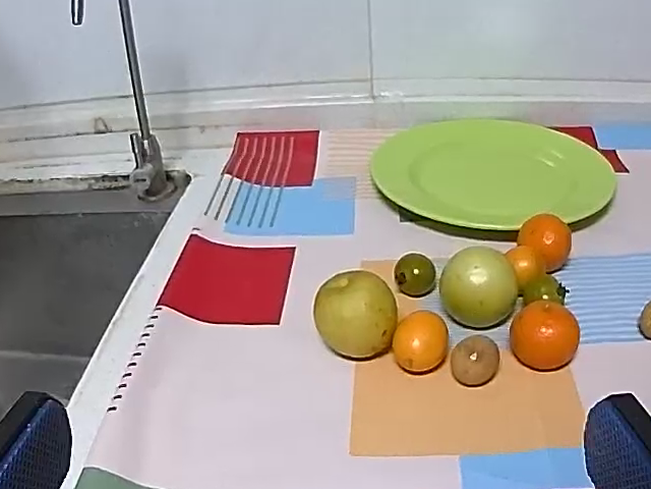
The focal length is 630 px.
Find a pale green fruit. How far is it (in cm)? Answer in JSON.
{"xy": [478, 287], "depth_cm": 36.3}
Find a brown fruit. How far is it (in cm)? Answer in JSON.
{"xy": [475, 361], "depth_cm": 33.1}
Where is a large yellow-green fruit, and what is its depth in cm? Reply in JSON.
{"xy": [356, 315], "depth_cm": 34.8}
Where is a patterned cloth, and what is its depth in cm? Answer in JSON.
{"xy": [234, 425], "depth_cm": 32.4}
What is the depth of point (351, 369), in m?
0.36
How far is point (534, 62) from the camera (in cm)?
62.2
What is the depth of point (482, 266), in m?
0.37
